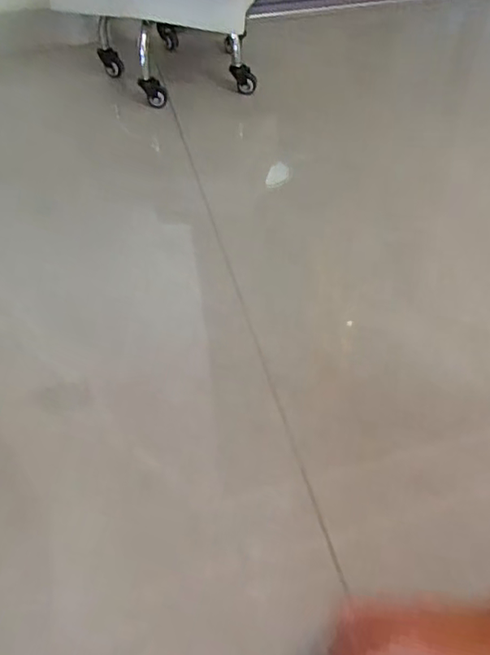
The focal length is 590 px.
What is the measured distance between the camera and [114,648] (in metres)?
0.489

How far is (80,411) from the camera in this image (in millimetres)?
667

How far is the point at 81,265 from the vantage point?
81.8 cm

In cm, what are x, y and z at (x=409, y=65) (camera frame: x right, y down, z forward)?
(40.5, -64.0, 140.6)

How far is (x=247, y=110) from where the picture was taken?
49.52 inches

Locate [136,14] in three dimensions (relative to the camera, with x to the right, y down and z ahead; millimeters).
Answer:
(-189, -548, 1016)

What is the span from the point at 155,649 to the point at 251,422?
0.223m

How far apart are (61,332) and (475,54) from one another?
4.123 feet

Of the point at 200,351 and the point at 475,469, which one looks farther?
the point at 200,351

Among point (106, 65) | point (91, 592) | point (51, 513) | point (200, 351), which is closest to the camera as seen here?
point (91, 592)

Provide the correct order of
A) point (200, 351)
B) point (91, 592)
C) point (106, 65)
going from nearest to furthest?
1. point (91, 592)
2. point (200, 351)
3. point (106, 65)

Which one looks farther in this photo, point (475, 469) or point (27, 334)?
point (27, 334)

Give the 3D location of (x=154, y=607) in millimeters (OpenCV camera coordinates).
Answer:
(-75, 234, 510)

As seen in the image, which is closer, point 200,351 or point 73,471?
point 73,471

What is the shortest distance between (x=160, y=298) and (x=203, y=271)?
7.3 centimetres

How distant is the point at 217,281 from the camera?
785 millimetres

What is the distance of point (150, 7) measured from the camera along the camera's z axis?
99.4cm

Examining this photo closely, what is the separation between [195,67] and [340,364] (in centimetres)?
90.4

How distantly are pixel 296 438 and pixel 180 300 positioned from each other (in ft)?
0.808

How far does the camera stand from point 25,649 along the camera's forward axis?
49.0cm

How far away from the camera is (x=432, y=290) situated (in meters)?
0.793

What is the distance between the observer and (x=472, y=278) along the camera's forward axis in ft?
2.608

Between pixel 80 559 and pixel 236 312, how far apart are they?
0.328 m
